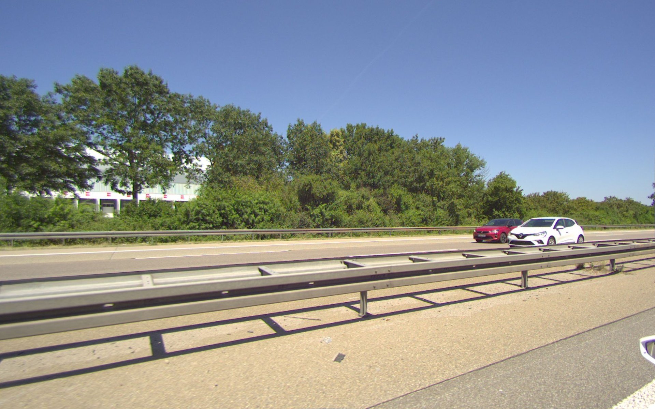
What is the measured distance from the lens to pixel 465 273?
5.30 meters

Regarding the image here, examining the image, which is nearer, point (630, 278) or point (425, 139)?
point (630, 278)

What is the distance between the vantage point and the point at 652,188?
76406 mm

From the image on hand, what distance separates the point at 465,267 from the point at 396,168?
32331mm

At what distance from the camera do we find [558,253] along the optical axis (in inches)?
272

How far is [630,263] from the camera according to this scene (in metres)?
9.71

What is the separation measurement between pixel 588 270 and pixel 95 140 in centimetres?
3459

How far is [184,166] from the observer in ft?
119

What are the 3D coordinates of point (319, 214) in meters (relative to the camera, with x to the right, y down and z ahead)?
(-0.85, 0.56, 27.15)

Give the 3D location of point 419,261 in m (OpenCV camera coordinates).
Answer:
(1.27, 0.75, 4.76)

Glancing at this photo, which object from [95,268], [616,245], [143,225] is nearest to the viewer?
[616,245]

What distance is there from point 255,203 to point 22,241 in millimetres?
13148

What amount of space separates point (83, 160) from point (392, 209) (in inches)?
1237

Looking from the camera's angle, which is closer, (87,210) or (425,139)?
(87,210)

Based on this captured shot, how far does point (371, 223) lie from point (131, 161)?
25.7 metres

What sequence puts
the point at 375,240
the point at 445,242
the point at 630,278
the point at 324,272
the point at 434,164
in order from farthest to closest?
the point at 434,164, the point at 375,240, the point at 445,242, the point at 630,278, the point at 324,272

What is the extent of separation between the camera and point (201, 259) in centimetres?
1092

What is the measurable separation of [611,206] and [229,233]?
231 feet

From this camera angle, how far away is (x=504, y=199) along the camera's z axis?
41.6 m

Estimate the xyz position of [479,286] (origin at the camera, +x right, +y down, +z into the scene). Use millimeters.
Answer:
(2917, 1486, 6568)

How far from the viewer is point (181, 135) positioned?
34.8 metres

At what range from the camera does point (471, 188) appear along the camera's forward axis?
180 ft

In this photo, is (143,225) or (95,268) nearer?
(95,268)
